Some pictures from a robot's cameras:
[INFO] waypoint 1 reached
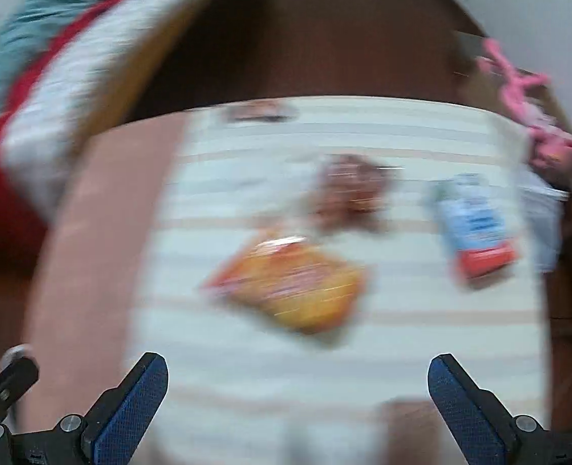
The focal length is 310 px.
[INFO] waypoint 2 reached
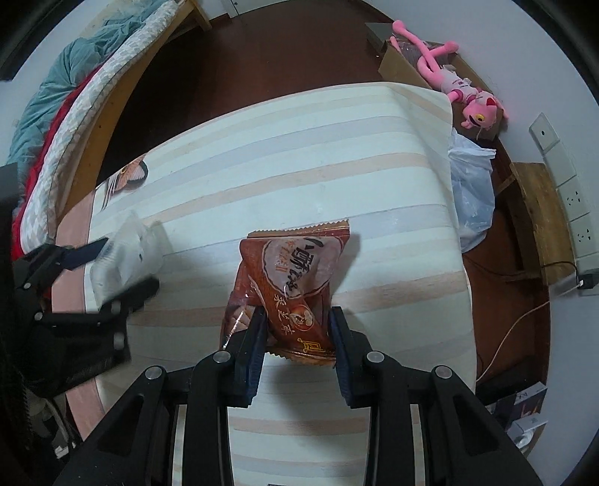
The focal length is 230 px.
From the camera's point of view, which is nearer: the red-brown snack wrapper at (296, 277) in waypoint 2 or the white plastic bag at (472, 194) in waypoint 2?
The red-brown snack wrapper.
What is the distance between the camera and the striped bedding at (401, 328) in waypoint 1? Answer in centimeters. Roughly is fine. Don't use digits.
Twenty-three centimetres.
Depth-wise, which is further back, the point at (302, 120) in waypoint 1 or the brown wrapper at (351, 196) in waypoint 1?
The point at (302, 120) in waypoint 1.
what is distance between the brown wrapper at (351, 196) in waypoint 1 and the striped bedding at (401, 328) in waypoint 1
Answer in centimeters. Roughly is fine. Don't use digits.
Eleven centimetres.
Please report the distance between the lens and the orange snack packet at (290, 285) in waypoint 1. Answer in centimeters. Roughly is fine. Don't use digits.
Twenty-three centimetres.
